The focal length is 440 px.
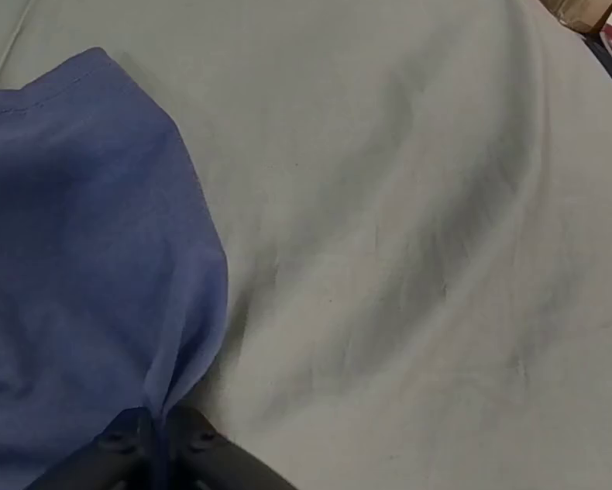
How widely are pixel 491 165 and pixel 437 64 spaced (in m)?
0.06

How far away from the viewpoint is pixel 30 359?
0.337ft

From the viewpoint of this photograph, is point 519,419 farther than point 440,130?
No

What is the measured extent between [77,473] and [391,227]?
0.13 meters

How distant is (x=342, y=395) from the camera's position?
131mm

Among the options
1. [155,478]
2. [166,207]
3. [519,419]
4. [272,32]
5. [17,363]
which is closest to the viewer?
[155,478]

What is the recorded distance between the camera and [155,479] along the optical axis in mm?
79

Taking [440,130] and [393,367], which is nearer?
[393,367]

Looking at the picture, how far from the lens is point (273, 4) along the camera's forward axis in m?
0.20

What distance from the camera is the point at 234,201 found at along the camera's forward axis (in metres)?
0.15

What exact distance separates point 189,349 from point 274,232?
4.8 centimetres

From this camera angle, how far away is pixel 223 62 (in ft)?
0.56

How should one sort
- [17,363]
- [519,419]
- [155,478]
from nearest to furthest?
[155,478]
[17,363]
[519,419]

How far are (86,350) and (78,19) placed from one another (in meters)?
0.15

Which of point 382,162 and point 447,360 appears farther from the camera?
point 382,162

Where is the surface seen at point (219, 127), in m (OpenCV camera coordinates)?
(-0.031, -0.043, 0.157)

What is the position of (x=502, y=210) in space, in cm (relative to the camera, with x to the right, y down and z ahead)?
(8.6, -1.4, 18.4)

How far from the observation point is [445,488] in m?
0.13

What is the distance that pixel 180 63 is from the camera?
6.52 inches

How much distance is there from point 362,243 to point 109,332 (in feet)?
0.29

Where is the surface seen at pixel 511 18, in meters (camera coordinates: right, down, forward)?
(0.157, -0.151, 0.273)

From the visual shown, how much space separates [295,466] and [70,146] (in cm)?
12.0

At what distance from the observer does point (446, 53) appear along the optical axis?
0.22m
